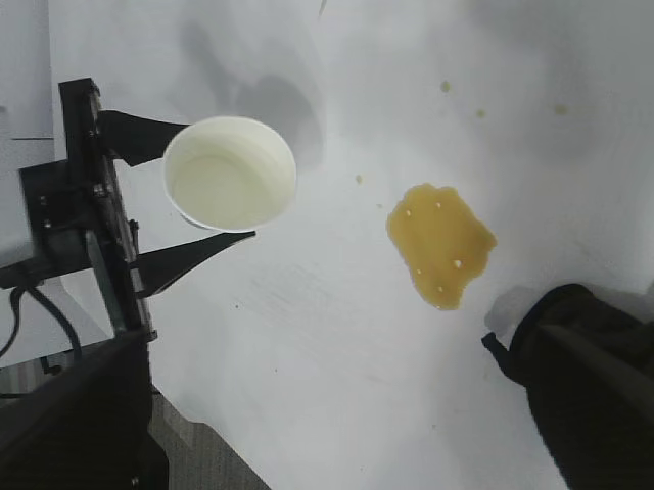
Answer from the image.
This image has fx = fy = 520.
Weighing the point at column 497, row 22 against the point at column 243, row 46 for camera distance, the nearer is the point at column 497, row 22.
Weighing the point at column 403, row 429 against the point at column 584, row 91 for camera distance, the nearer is the point at column 584, row 91.
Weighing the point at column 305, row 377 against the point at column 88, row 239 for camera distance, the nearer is the point at column 88, row 239.
